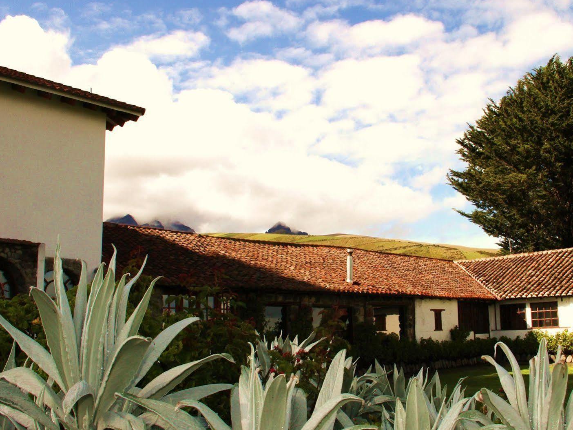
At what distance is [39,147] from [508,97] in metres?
25.1

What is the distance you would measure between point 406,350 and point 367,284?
2.71 m

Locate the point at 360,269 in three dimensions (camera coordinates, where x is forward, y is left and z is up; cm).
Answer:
(2232, -297, -217)

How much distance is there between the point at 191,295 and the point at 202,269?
487 inches

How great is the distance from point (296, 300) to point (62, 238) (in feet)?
26.8

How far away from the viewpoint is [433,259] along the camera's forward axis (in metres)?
27.1

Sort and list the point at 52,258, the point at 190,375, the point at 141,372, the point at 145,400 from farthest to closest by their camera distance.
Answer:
1. the point at 52,258
2. the point at 190,375
3. the point at 141,372
4. the point at 145,400

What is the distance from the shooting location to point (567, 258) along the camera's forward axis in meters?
23.8

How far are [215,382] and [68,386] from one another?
158cm

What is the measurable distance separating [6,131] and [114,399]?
463 inches

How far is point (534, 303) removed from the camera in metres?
22.6

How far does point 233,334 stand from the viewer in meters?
4.16

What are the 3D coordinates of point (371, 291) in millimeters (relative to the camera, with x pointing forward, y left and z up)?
(19385, -2966, -2640)

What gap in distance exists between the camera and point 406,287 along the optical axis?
69.1 ft

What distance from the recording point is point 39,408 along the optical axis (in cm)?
221

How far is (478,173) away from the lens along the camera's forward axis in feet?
98.4

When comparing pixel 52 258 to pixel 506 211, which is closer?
pixel 52 258

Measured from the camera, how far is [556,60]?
2901cm

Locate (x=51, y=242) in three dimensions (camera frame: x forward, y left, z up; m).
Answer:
(12.61, 5.04, -0.59)

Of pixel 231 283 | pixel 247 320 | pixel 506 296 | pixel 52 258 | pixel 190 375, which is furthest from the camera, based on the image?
pixel 506 296

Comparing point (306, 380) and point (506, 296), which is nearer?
point (306, 380)

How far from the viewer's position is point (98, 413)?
2.20 m

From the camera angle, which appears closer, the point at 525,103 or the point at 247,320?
the point at 247,320
